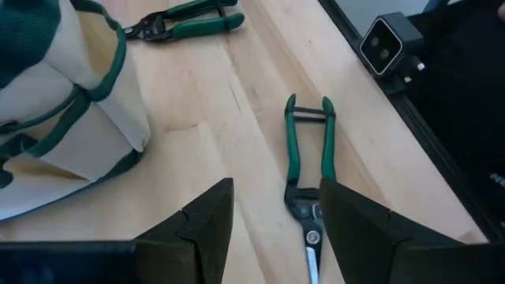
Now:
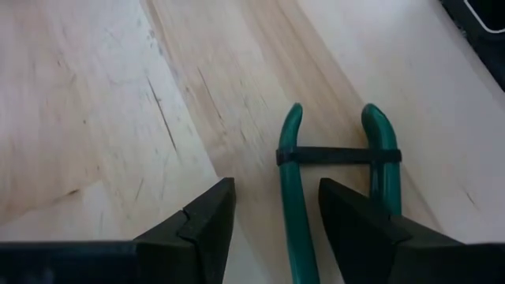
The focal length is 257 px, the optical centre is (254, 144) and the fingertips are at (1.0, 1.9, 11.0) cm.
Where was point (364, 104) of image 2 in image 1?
[322, 96]
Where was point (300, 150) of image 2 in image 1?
[294, 109]
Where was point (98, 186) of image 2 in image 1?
[205, 123]
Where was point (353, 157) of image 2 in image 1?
[315, 115]
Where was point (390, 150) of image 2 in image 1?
[331, 112]
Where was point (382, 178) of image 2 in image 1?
[328, 126]
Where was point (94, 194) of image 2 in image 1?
[203, 126]
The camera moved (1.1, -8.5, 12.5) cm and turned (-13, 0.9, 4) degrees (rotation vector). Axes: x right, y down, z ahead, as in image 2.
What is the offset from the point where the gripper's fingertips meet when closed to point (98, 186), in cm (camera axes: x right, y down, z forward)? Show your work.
In image 1: (205, 123)
Lens distortion: small
Corrected for the turn = (205, 123) rotated by (13, -0.9, -4) degrees = (195, 66)
Parallax in y = 66 - 186 = -120 px
Pixels from centre = 66 - 144 = -78 px
Depth = (focal length * move down - pixels from centre * move ahead) / parallax = (257 * (-8.5) - (-78) * 12.5) / (-120) = (-2184.5 - (-975)) / (-120) = -1209.5 / (-120) = 10.1 cm
Right of the camera = (x - centre x) * depth / focal length = (98 - 254) * 10.1 / 257 = -6.1 cm
Down from the camera = (y - centre y) * depth / focal length = (186 - 144) * 10.1 / 257 = 1.7 cm
From the fingertips = (right, down, depth) - fingertips = (-6.1, 1.7, 10.1) - (1.0, 1.9, 11.0) = (-7.1, -0.2, -0.9) cm
Between the fingers? no
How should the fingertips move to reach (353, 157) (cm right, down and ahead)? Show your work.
In image 1: (315, 115)
Lens distortion: small
Corrected for the turn = (315, 115) rotated by (13, -0.9, -4) degrees = (310, 49)
Parallax in y = 49 - 157 = -108 px
Pixels from centre = 49 - 144 = -95 px
Depth = (focal length * move down - pixels from centre * move ahead) / parallax = (257 * (-8.5) - (-95) * 12.5) / (-108) = (-2184.5 - (-1187.5)) / (-108) = -997 / (-108) = 9.2 cm
Right of the camera = (x - centre x) * depth / focal length = (353 - 254) * 9.2 / 257 = 3.5 cm
Down from the camera = (y - centre y) * depth / focal length = (157 - 144) * 9.2 / 257 = 0.5 cm
From the fingertips = (right, down, depth) - fingertips = (3.5, 0.5, 9.2) - (1.0, 1.9, 11.0) = (2.5, -1.4, -1.8) cm
Between the fingers? no
